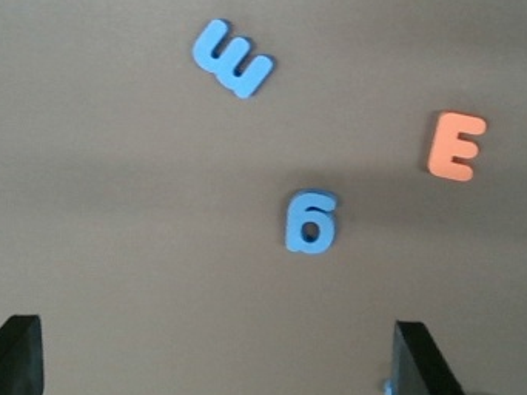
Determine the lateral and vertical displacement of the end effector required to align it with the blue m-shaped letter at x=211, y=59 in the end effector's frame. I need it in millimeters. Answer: Left 11 mm, up 82 mm.
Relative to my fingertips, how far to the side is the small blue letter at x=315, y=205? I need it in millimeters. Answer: Right 40 mm.
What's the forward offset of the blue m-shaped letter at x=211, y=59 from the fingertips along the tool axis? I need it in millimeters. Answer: Roughly 135 mm.
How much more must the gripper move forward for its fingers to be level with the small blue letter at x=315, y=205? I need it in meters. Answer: Roughly 0.136 m.
